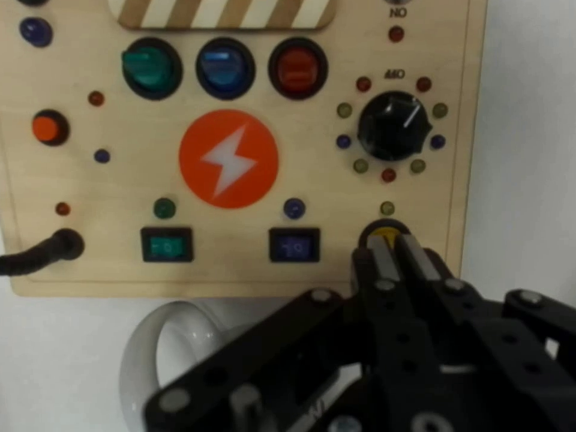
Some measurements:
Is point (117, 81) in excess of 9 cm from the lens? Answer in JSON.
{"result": true}
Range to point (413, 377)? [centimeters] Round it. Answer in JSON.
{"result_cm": 8}
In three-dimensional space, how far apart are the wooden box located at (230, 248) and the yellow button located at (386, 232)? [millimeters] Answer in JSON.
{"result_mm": 66}
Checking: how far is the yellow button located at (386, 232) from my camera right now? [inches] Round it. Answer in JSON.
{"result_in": 7}
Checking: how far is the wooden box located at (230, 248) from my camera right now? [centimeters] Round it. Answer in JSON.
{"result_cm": 19}
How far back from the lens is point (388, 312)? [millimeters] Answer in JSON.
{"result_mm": 112}
